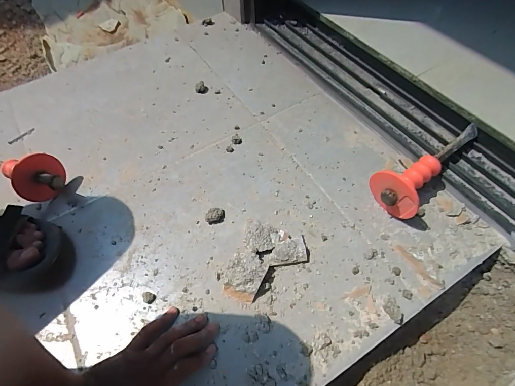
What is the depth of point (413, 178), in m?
0.448
